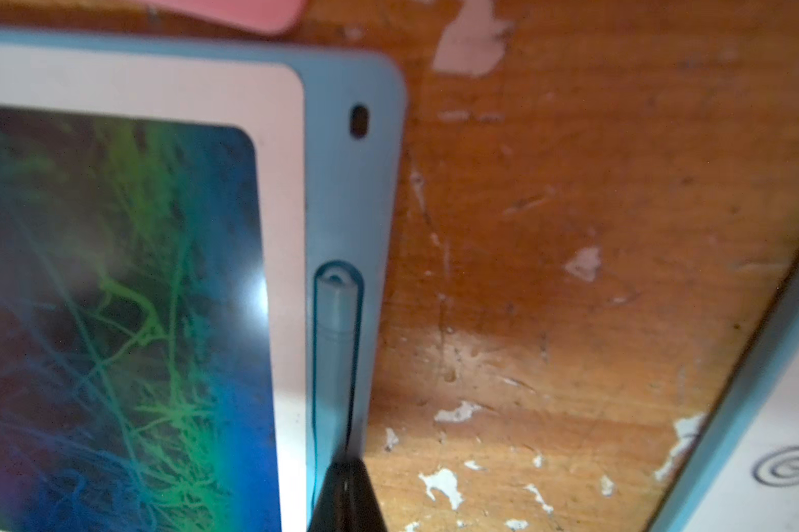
**Is it a move to the right to line the TCP up with the tablet seen at [107, 232]?
A) Yes
B) No**
B

**Which way in the onboard image, up or down, gets the tool pointing at the tablet seen at [107, 232]?
A) down
B) up**
B

